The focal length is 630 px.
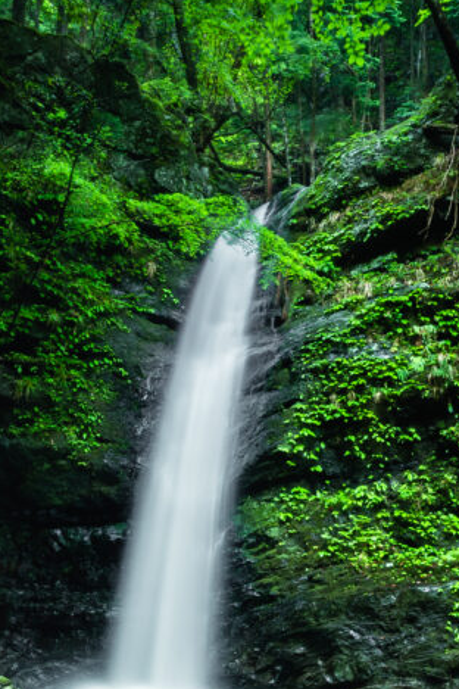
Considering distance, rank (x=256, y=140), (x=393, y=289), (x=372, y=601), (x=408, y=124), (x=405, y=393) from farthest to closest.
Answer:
1. (x=256, y=140)
2. (x=408, y=124)
3. (x=393, y=289)
4. (x=405, y=393)
5. (x=372, y=601)

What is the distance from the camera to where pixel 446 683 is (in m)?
6.51

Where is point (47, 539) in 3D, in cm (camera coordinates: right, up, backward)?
(-271, -297, -948)

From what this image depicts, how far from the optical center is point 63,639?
9.01m

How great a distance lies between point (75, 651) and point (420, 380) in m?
6.62

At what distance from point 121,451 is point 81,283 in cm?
331

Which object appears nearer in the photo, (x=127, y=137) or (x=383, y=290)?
(x=383, y=290)

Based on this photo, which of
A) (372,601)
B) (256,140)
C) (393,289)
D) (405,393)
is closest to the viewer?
(372,601)

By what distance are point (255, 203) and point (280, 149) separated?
4.33 m

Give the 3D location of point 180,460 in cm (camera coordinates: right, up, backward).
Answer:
(-85, -208, -1109)

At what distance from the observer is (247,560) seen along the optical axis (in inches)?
340

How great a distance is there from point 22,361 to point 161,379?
2.65 metres

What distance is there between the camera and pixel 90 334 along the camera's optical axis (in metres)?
11.7

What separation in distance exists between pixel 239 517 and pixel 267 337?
4425 mm

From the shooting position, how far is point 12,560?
30.2ft

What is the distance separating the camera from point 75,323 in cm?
1161

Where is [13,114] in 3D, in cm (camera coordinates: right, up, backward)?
(-391, 409, -1357)

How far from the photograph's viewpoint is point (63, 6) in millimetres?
17928

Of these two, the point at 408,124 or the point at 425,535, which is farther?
the point at 408,124

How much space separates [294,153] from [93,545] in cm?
1854

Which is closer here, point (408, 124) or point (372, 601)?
point (372, 601)

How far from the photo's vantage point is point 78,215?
467 inches

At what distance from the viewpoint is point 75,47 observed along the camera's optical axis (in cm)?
1539
